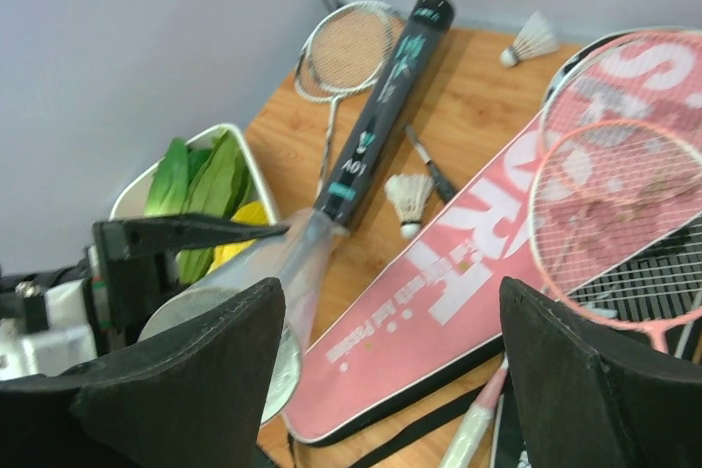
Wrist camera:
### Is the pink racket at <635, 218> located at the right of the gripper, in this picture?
yes

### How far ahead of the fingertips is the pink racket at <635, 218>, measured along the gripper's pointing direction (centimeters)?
22.5

